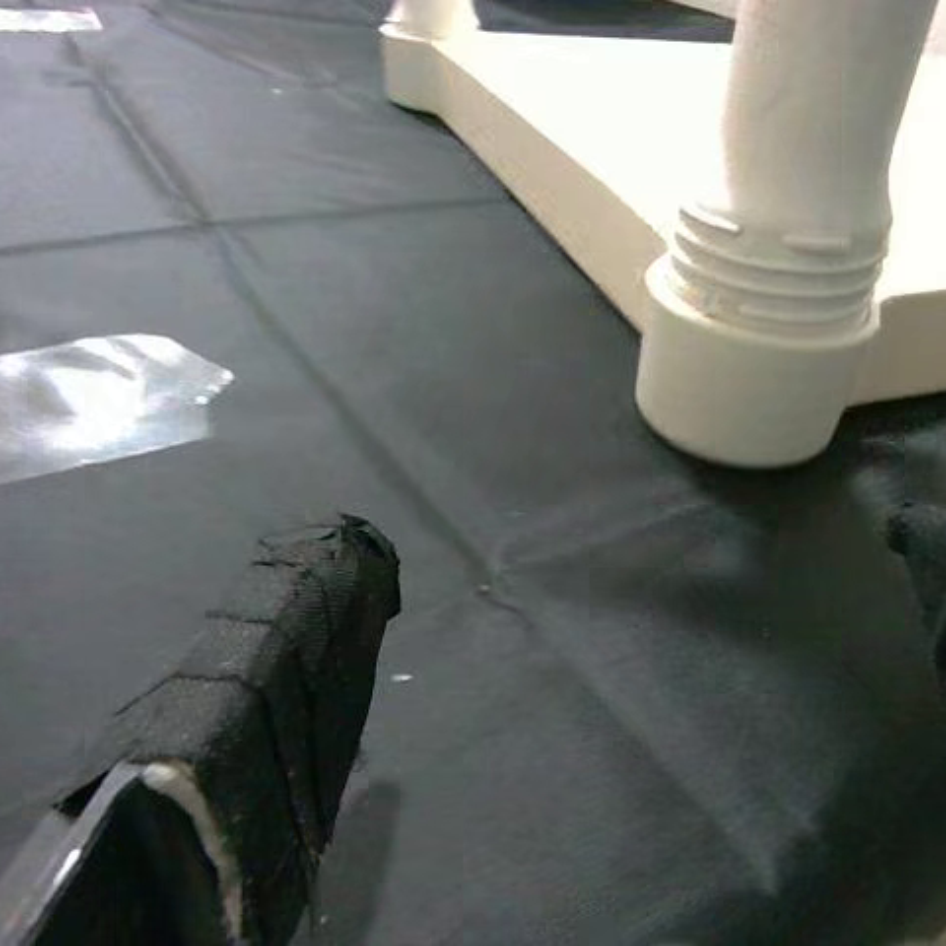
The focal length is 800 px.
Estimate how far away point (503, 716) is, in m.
0.132
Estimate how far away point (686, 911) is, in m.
0.112
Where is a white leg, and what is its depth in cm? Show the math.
Location: (761, 326)
Endpoints: (687, 206), (885, 241)
Size in pixels = sqrt((885 - 687)**2 + (241 - 206)**2) = 201 px
Actual size ~ 4.3 cm
Distance from the camera = focal length * actual size / size in pixels = 800 * 4.3 / 201 = 17.1 cm
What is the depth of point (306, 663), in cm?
7.3
